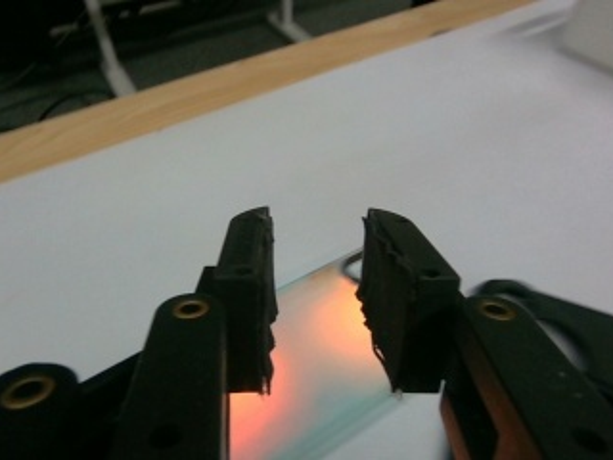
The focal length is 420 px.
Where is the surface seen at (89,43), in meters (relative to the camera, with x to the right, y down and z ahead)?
(-0.925, -0.794, 1.692)

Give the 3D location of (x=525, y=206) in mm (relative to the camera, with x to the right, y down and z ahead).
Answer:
(142, -15, 278)

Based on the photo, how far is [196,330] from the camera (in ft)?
0.221

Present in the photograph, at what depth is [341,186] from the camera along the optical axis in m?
0.283

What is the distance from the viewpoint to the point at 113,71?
4.849 feet

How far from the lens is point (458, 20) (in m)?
0.502

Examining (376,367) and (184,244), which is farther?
(184,244)

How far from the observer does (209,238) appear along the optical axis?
24.8 cm

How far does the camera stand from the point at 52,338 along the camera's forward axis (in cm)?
20.0

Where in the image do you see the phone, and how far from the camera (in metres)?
[324, 365], 0.201 metres

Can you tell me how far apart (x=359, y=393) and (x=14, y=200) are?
9.73 inches

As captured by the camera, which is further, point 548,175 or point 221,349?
point 548,175

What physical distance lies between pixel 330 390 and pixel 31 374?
0.153 m

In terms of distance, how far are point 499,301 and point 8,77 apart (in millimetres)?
1934

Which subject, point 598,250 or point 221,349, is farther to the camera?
point 598,250

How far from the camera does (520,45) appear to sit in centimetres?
42.8

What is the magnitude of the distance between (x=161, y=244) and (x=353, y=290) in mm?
115

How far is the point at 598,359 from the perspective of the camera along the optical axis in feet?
0.654
